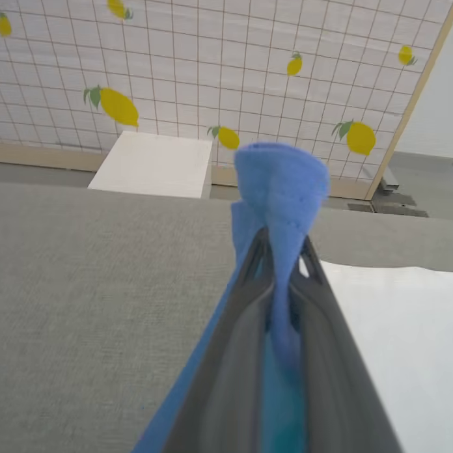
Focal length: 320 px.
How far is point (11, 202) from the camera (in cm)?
30.6
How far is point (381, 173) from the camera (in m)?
0.90
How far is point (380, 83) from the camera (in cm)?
72.4
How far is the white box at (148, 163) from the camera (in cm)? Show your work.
Real size ≈ 23.2 cm
Edges: (105, 159), (210, 170)
Size in the image = sqrt((210 - 105)^2 + (170 - 159)^2) = 106 px
Depth = focal length * real size / size in the image = 320 * 23.2 / 106 = 70.0 cm
